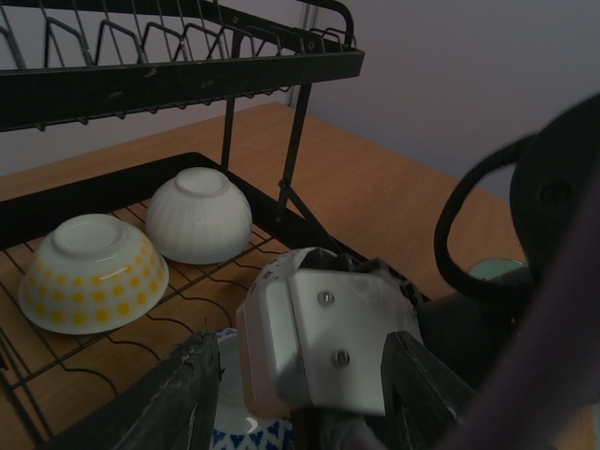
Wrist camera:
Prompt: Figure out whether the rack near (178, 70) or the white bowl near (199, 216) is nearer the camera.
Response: the rack

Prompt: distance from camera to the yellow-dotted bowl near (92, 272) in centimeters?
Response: 28.7 cm

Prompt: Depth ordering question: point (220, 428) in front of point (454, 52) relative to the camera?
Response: yes

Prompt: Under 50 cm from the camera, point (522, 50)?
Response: no

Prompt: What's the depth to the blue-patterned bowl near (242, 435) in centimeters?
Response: 21.5 cm

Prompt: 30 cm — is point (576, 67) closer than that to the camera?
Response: no

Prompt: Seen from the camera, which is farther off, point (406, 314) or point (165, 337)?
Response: point (165, 337)

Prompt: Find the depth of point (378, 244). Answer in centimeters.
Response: 50.8 cm

